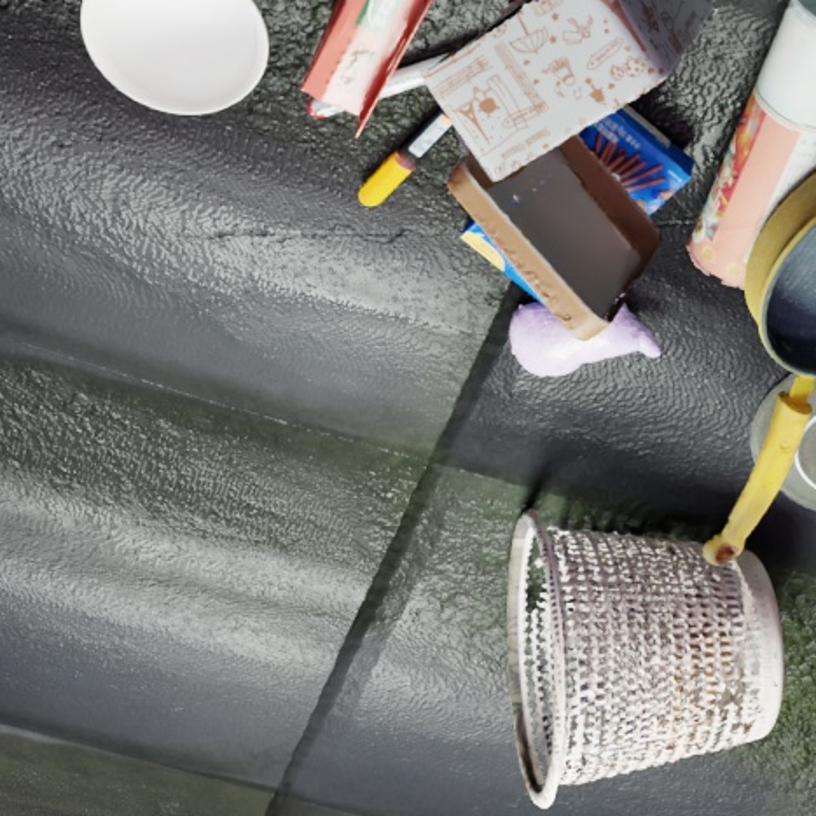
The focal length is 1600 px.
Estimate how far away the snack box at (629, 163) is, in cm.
112.3
